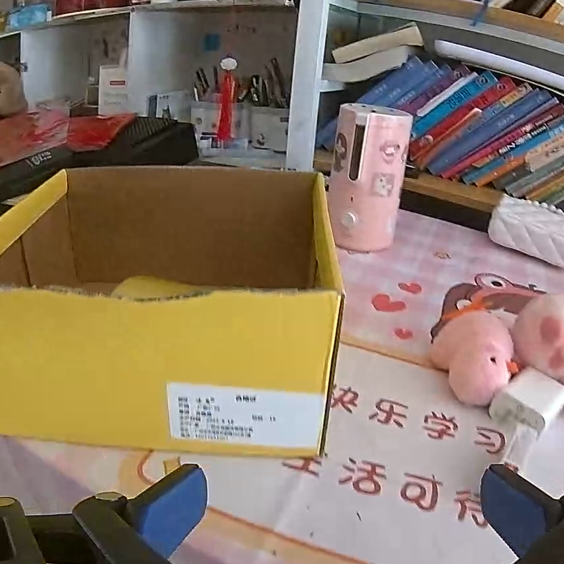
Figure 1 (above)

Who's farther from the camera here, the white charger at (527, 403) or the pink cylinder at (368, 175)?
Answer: the pink cylinder
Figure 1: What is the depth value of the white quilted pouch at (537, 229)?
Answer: 22.8in
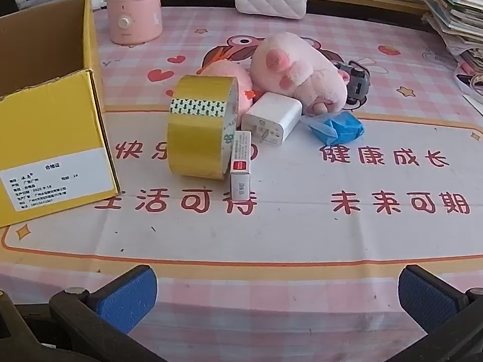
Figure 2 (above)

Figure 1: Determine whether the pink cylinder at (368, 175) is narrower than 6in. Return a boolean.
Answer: true
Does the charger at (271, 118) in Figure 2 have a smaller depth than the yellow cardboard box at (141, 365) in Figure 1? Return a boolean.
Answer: false
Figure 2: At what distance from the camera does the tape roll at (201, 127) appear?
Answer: 10.3in
